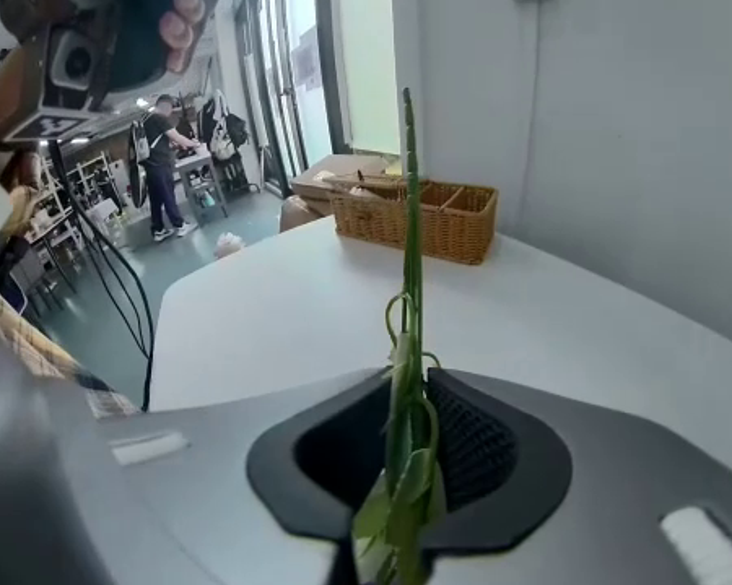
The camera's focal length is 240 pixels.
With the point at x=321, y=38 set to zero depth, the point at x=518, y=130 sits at -64 cm.
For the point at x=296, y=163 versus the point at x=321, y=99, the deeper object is the point at x=296, y=163.
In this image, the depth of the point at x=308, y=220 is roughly 78 cm.
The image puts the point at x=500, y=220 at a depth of 51 cm.
